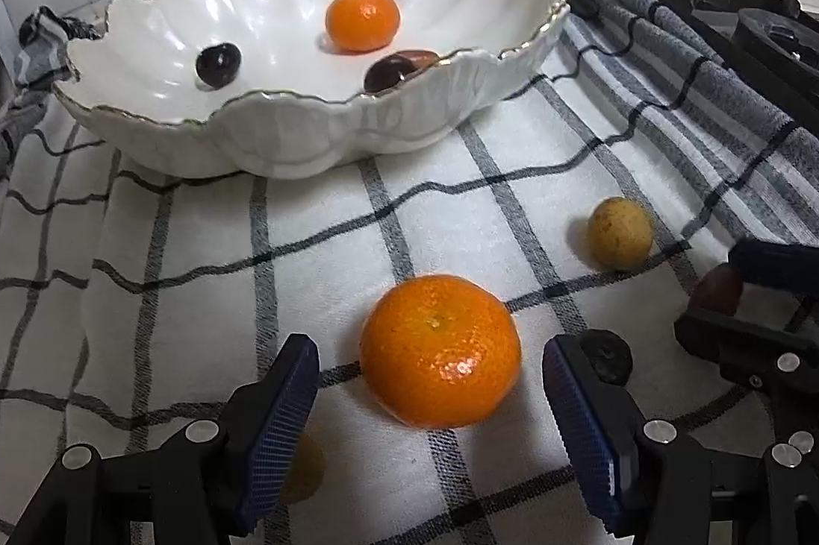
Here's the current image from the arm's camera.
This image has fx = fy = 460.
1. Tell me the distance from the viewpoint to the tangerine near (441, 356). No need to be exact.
Estimated at 11 centimetres.
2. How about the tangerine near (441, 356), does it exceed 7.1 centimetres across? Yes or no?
no
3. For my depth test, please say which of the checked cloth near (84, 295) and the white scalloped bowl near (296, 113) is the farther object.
The checked cloth is further.
